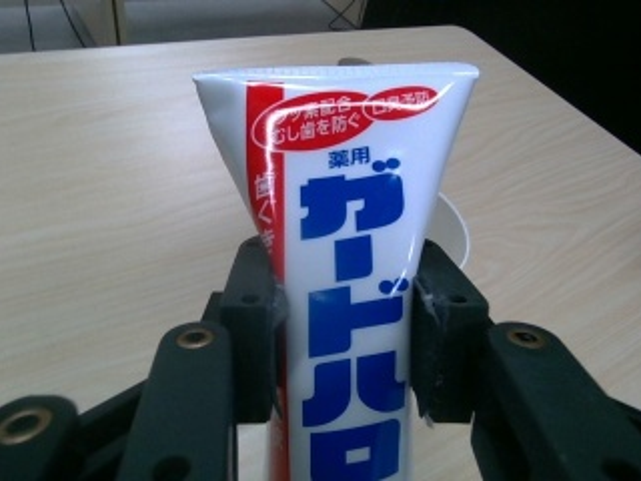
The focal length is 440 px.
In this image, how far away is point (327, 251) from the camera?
84mm

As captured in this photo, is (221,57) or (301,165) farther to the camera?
(221,57)

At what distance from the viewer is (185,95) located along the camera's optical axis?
1.289 ft

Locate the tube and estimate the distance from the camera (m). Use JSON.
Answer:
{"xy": [349, 271], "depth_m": 0.085}

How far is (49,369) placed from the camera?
0.721 ft

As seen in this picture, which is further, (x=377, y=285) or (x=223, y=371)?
(x=377, y=285)

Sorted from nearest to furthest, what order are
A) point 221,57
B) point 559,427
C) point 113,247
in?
point 559,427, point 113,247, point 221,57

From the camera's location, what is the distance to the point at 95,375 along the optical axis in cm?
22.4

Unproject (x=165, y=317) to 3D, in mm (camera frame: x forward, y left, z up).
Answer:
(254, 93, -46)

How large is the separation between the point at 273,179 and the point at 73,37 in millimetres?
1526

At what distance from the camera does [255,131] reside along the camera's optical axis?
0.08 m

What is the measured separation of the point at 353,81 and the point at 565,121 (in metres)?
0.54

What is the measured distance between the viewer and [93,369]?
226mm

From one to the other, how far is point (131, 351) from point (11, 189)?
15.2 cm

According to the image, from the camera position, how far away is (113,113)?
0.36 meters

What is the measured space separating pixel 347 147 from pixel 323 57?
45.4 centimetres

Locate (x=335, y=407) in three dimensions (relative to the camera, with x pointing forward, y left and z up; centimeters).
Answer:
(8.8, -0.3, -3.4)

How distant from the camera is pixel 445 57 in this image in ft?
1.84
